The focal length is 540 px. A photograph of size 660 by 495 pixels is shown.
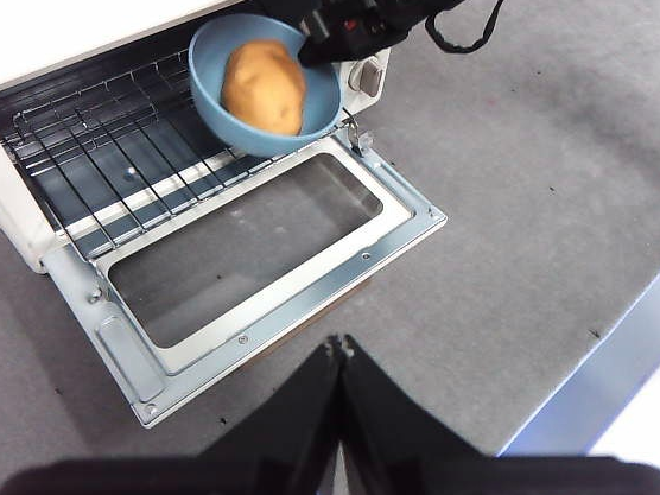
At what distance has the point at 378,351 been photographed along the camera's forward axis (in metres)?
0.445

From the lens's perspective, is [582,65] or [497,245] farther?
[582,65]

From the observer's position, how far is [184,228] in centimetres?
50.1

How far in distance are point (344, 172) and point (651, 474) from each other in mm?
507

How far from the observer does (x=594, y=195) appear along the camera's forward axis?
1.831 feet

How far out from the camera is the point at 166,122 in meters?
0.545

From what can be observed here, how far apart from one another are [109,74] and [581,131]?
506 mm

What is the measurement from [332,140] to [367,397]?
474mm

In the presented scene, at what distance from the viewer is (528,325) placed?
0.467 m

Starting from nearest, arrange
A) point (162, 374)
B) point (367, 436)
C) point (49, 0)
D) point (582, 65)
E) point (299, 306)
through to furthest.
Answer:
point (367, 436), point (49, 0), point (162, 374), point (299, 306), point (582, 65)

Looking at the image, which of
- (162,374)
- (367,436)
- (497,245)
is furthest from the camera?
(497,245)

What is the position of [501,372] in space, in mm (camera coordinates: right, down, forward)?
(141, 102, 442)

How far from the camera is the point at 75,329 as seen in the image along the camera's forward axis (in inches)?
17.25

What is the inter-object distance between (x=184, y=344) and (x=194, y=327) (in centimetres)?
5.6

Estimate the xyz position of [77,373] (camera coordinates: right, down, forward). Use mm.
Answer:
(-193, 96, 418)

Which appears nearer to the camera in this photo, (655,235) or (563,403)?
(563,403)

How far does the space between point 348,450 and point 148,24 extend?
309 mm

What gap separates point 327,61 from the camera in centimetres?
42.9

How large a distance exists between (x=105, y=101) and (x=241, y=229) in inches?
7.33

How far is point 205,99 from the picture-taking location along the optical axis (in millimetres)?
389

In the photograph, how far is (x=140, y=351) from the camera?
384mm

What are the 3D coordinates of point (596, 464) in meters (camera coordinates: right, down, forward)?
(0.027, 0.022, 0.055)

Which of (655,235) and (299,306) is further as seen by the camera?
(655,235)
